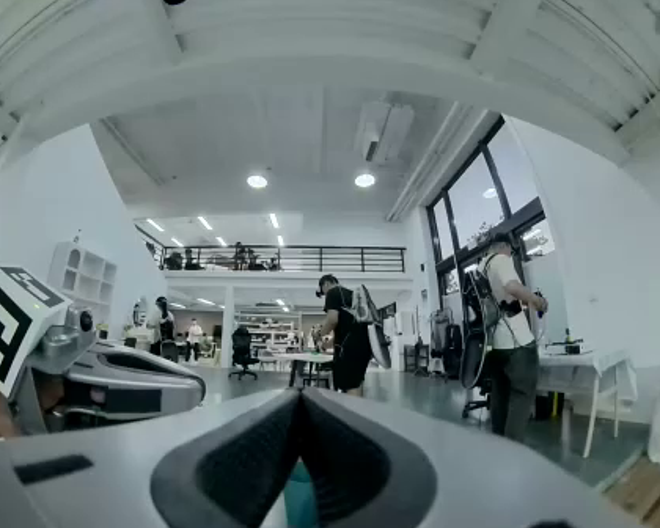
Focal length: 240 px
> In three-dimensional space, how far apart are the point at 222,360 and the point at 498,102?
Around 23.0 ft
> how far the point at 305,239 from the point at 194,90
Around 20.4 ft
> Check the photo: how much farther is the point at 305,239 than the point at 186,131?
Around 8.7 ft
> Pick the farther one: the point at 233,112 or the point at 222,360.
The point at 222,360
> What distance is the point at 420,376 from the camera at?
Around 17.5 ft
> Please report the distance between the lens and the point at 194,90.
Around 3.8 ft
